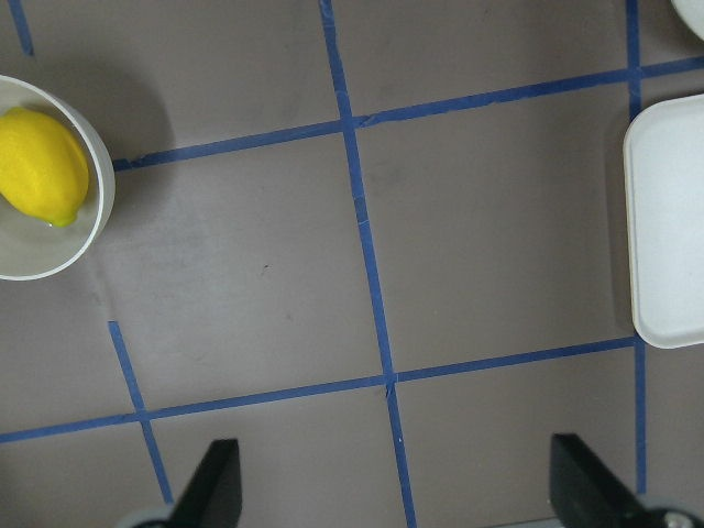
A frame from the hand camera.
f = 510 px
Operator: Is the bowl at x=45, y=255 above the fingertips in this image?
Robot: yes
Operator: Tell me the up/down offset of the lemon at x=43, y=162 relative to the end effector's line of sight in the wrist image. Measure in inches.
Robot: up by 4.3
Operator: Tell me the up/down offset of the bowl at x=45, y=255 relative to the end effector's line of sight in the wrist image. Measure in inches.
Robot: up by 1.4
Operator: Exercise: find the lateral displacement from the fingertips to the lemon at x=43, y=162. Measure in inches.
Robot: left by 9.7
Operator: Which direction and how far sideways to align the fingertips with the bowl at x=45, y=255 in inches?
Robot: left by 10.6
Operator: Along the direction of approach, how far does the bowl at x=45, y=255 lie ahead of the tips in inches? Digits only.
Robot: 10.6
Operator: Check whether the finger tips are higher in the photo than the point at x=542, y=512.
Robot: yes
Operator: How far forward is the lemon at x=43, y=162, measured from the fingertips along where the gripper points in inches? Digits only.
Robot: 9.3
